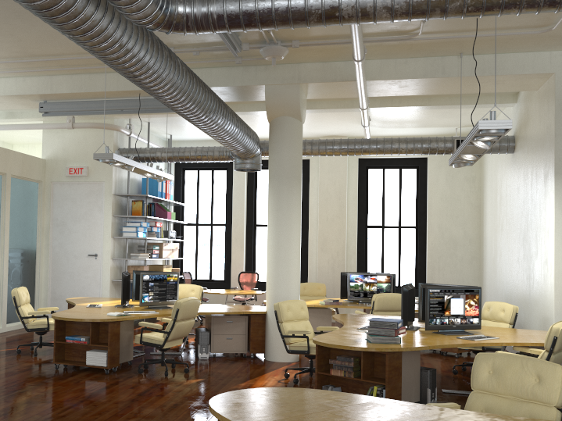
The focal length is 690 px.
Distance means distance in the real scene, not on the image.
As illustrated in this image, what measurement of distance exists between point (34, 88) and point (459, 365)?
7761 millimetres

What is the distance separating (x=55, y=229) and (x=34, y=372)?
599 centimetres

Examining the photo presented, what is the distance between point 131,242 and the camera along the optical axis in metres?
15.2

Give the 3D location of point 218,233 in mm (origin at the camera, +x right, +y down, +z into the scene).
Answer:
(-2141, 773, 23546)

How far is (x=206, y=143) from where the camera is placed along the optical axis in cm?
1764

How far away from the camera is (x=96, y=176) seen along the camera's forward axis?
14111mm

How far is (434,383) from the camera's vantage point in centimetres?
782

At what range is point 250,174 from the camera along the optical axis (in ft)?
57.8

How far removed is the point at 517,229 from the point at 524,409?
811 centimetres

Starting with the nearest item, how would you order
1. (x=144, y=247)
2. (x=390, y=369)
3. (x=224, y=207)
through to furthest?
(x=390, y=369), (x=144, y=247), (x=224, y=207)

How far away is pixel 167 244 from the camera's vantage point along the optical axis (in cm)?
1587

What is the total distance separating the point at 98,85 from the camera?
1080cm

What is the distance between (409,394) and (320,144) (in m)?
6.40

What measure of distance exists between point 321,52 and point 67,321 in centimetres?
513

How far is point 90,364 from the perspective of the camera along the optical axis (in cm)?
885

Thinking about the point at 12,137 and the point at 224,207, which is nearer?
the point at 12,137

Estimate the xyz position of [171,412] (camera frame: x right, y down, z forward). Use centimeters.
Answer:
(-111, 206, 694)

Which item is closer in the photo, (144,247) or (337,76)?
(337,76)

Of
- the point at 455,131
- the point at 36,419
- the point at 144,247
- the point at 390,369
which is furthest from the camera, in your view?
the point at 455,131

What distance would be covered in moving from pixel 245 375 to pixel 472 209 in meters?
9.18

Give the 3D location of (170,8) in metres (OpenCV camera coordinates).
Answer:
(-0.84, -1.55, 5.26)

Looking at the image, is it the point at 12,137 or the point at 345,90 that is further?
the point at 12,137

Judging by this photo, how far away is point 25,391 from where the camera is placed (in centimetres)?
753
